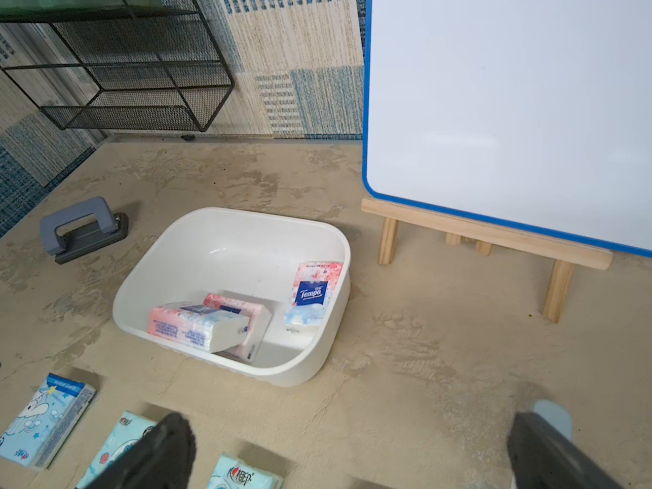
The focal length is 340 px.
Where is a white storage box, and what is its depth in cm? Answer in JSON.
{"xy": [229, 252], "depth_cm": 46.8}
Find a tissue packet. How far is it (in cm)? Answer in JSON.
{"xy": [317, 275], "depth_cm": 38.3}
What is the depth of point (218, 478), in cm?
27.8
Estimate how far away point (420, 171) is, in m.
0.335
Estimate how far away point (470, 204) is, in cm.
32.3
